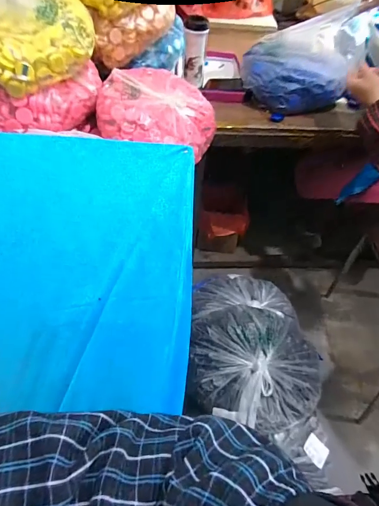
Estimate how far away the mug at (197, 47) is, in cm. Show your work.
Edge pixels: (196, 15), (196, 86)
Real size ≈ 20.1 cm
Size in the image = 86 − 15 = 71 px
Focal length ≈ 330 px
Distance from the camera = focal length × real size / size in the image = 330 × 20.1 / 71 = 93.4 cm
